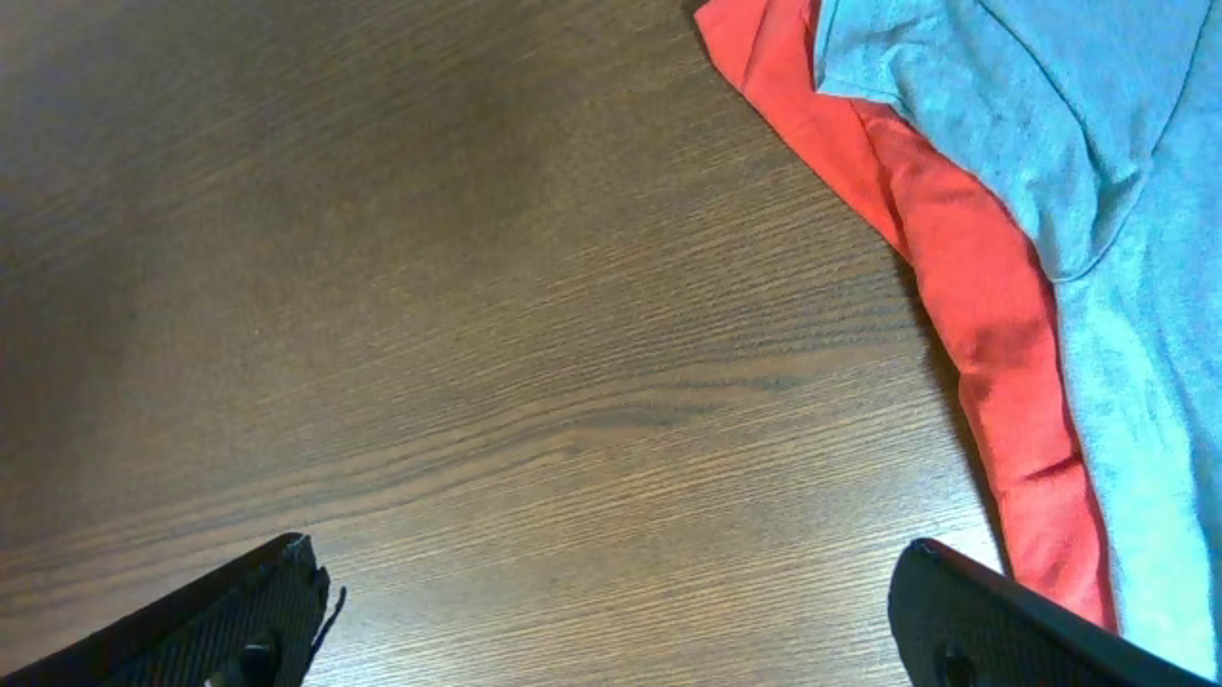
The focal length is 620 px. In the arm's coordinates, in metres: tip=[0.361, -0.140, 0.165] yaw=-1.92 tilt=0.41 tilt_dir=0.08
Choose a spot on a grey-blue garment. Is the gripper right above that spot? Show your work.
Grey-blue garment: pixel (1058, 94)
Spot straight below the gripper: (680, 399)
Error right in the image ≈ 0.128 m
Error up in the image ≈ 0.111 m
Image right, in the arm's axes = (cos(yaw), sin(yaw)) = (cos(-1.92), sin(-1.92)) = (-0.342, -0.940)
Image up, in the arm's axes = (-sin(yaw), cos(yaw)) = (0.940, -0.342)
Move = error right × image right + error up × image up = 0.128 × (-0.342, -0.940) + 0.111 × (0.940, -0.342) = (0.061, -0.158) m
Goal = tip + move = (0.361, -0.140) + (0.061, -0.158) = (0.422, -0.298) m
Length of the move = √(0.061² + (-0.158)²) = 0.169 m
Lined up (within 0.02 m)? 0.169 ≥ 0.02, so no
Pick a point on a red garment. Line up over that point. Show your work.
Red garment: pixel (923, 201)
Spot straight below the gripper: (680, 399)
Error right in the image ≈ 0.089 m
Error up in the image ≈ 0.078 m
Image right, in the arm's axes = (cos(yaw), sin(yaw)) = (cos(-1.92), sin(-1.92)) = (-0.342, -0.940)
Image up, in the arm's axes = (-sin(yaw), cos(yaw)) = (0.940, -0.342)
Move = error right × image right + error up × image up = 0.089 × (-0.342, -0.940) + 0.078 × (0.940, -0.342) = (0.043, -0.110) m
Goal = tip + move = (0.361, -0.140) + (0.043, -0.110) = (0.404, -0.250) m
Length of the move = √(0.043² + (-0.110)²) = 0.118 m
Lined up before moving (within 0.02 m)? 0.118 ≥ 0.02, so no
